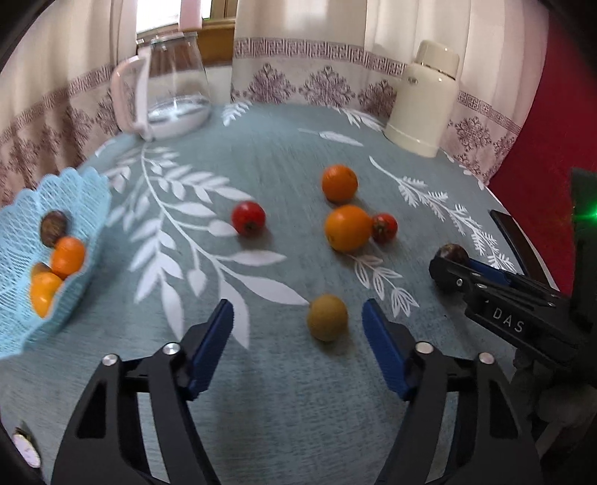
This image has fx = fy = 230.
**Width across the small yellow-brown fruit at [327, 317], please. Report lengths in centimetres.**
That'd be about 2.5 centimetres.

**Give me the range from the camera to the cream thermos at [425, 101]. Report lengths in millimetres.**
The camera is 314 millimetres from the cream thermos at [425, 101].

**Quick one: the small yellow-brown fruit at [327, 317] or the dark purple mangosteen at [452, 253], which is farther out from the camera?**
Farther: the dark purple mangosteen

